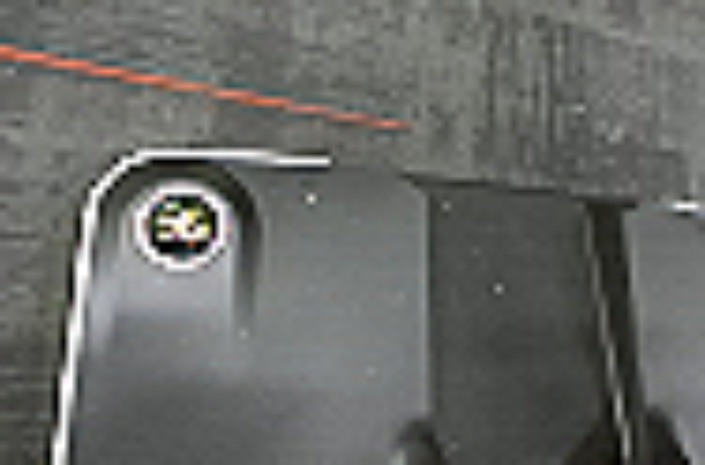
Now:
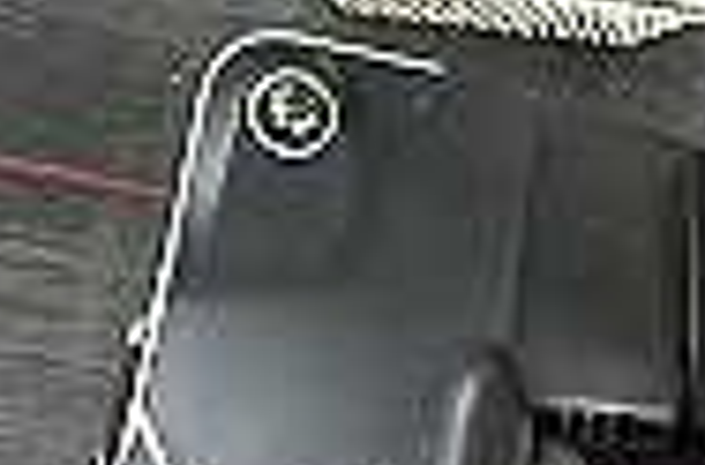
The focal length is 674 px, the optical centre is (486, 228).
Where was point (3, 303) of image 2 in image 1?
out of view
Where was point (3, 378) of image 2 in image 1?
out of view
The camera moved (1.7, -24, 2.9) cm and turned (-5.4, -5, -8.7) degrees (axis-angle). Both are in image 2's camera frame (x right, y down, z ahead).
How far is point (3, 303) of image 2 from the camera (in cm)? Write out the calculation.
Match in image 1: out of view, so can't triangulate
Depth ≈ 59.7 cm
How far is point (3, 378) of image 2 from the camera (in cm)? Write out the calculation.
Match in image 1: out of view, so can't triangulate
Depth ≈ 59.9 cm
